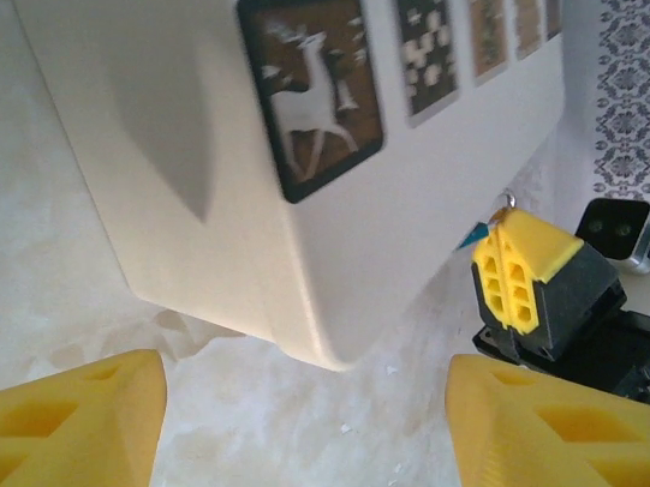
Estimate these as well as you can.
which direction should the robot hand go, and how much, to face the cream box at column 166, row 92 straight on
About 29 mm to the left and 50 mm up.
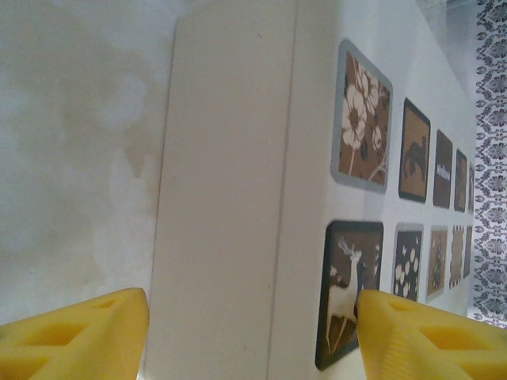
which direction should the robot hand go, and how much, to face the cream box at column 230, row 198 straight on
About 7 mm to the left and 26 mm up.
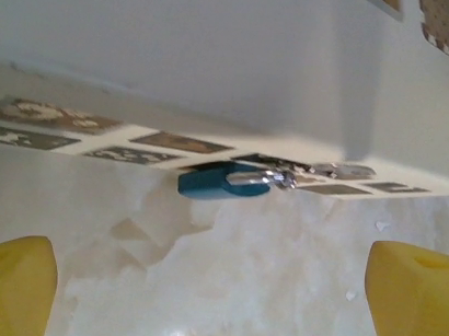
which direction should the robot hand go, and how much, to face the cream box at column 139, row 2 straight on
About 12 mm to the left and 56 mm up.
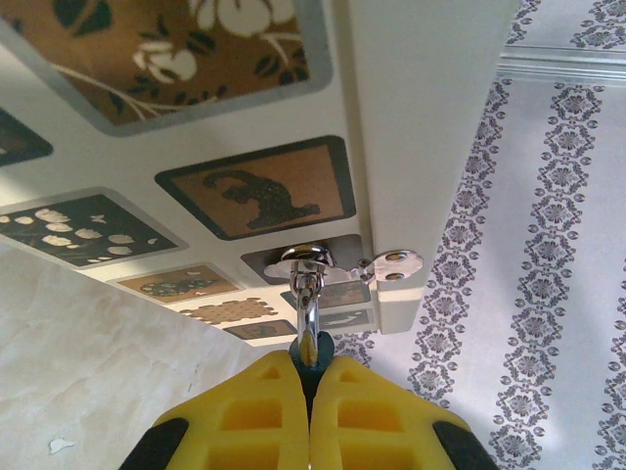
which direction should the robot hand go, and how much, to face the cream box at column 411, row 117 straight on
About 14 mm to the right and 64 mm up.
